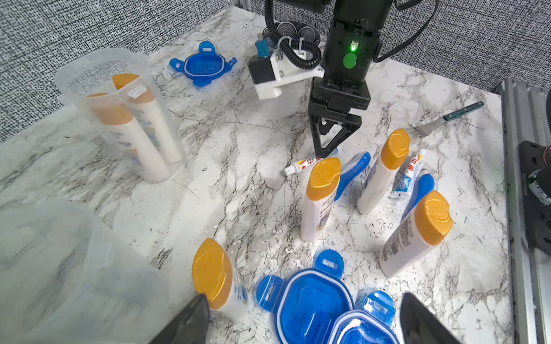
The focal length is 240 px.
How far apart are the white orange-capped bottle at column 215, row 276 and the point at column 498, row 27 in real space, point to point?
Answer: 26.7 inches
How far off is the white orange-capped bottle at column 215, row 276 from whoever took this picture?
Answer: 6.2 inches
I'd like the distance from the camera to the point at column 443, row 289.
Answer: 10.0 inches
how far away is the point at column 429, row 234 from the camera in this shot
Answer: 7.1 inches
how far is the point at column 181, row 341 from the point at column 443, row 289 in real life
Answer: 11.5 inches
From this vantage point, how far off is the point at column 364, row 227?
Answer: 11.7 inches
